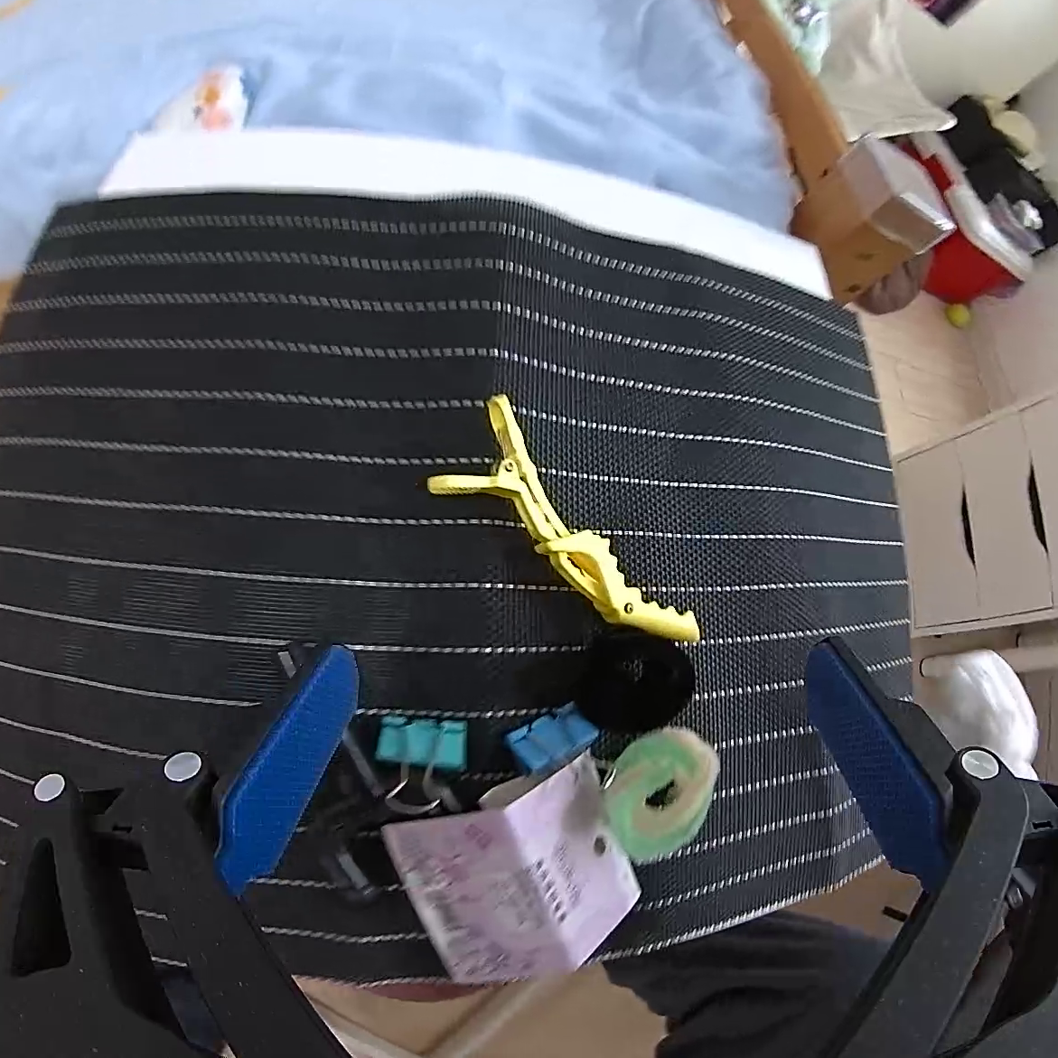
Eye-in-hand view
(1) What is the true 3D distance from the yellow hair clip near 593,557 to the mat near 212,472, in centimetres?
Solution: Around 12.7 cm.
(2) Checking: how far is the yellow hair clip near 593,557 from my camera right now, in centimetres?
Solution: Around 17.3 cm.
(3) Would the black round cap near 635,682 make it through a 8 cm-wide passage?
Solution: Yep.
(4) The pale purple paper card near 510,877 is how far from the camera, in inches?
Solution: Around 5.2 in.
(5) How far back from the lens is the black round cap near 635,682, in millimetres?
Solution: Around 163 mm.
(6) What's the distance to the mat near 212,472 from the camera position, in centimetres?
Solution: Around 15.1 cm.
